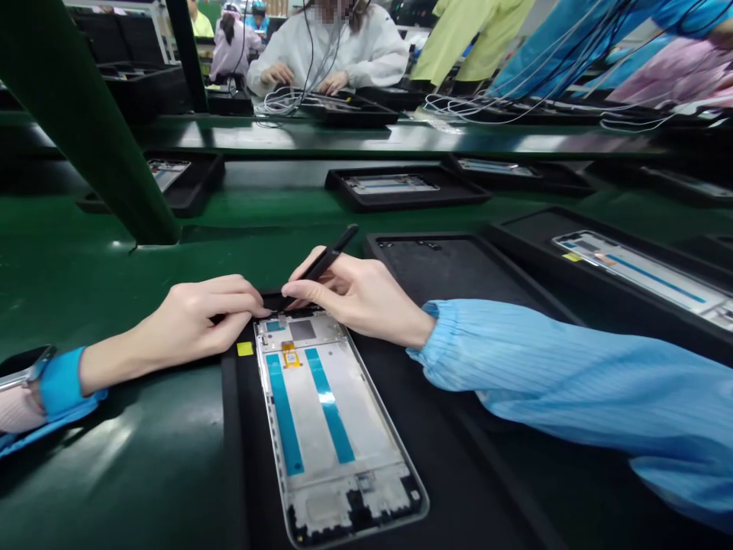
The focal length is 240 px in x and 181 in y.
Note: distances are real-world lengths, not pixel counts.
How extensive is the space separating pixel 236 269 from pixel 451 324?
0.669 feet

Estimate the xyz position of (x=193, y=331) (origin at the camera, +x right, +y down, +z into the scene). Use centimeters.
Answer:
(-10.4, 4.7, 12.3)

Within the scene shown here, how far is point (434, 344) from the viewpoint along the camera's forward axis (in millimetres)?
175

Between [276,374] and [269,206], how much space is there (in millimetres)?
317

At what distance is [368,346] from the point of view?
20.1 cm

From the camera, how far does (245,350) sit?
0.541ft

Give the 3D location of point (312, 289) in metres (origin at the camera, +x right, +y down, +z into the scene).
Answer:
(-0.038, 0.014, 0.167)

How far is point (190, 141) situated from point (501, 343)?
1.054 metres

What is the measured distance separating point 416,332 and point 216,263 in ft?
0.685

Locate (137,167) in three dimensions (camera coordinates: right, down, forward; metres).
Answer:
(-0.195, -0.126, 0.156)

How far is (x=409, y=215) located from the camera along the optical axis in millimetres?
399

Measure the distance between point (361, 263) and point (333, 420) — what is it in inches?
5.33

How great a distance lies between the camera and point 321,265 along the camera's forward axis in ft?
0.547

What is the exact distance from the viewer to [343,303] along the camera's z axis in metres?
0.167

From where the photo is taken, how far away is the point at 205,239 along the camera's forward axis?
0.243 meters

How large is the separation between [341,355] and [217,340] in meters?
0.096

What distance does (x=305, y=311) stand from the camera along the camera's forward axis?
0.674 feet

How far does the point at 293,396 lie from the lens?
0.515ft
